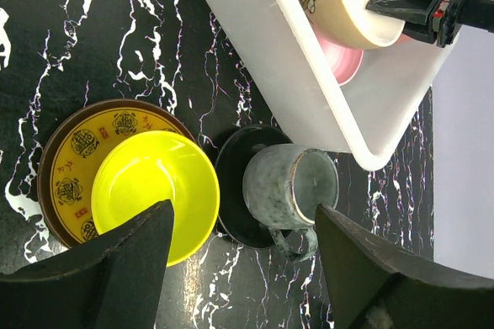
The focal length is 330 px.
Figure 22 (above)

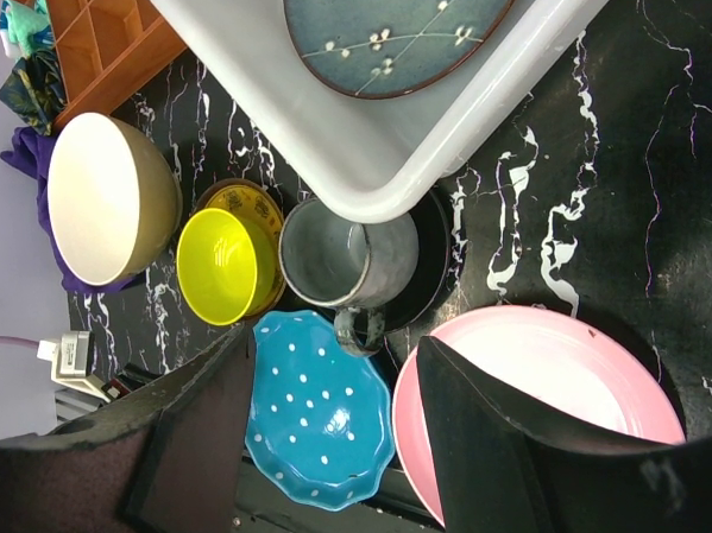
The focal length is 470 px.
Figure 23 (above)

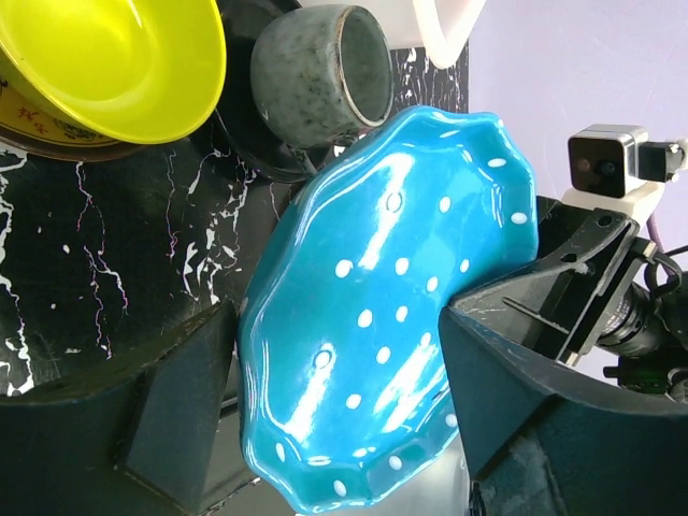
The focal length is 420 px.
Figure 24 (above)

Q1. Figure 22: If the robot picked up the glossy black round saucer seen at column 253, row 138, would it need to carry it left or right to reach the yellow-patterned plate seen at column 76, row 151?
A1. left

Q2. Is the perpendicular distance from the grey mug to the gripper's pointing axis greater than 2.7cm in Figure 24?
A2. No

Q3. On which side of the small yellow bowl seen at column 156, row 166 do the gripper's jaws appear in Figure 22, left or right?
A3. right

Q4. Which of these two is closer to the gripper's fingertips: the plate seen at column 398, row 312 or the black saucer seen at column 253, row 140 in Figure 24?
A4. plate

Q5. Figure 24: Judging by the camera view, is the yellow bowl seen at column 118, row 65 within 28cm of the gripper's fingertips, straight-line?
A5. Yes

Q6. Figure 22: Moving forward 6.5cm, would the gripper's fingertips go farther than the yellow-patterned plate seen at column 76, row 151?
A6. No

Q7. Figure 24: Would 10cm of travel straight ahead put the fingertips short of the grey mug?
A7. Yes

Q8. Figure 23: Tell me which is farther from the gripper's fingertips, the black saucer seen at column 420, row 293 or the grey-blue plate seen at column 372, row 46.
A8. grey-blue plate

